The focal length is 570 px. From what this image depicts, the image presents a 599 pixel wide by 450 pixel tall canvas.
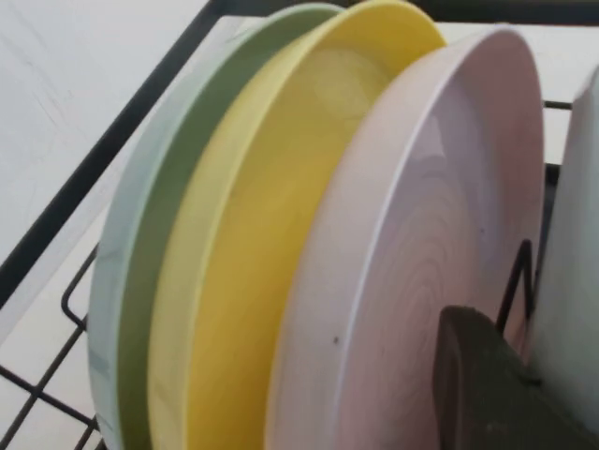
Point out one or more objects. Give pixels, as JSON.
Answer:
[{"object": "pink plate", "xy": [441, 235]}, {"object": "pale plate", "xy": [575, 281]}, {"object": "yellow plate", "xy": [271, 262]}, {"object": "green plate", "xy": [141, 281]}]

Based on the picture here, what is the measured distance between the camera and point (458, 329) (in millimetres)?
104

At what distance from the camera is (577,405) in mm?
99
